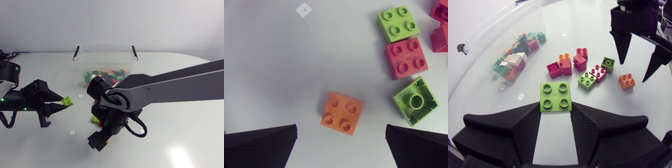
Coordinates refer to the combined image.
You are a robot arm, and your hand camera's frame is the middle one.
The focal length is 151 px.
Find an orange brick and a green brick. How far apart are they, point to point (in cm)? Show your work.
Orange brick: pixel (340, 113), depth ≈ 12.9 cm
Green brick: pixel (415, 100), depth ≈ 12.2 cm
Gap across the image ≈ 6.7 cm
Depth gap = 12.9 - 12.2 = 0.7 cm
Straight-line distance = sqrt(gap across the image^2 + depth gap^2) = sqrt(6.7^2 + 0.7^2) = 6.7 cm
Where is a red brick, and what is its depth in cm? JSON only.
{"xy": [406, 57], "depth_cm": 12.1}
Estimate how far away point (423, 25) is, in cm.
13.5
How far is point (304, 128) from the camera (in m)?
0.157
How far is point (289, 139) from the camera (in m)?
0.091
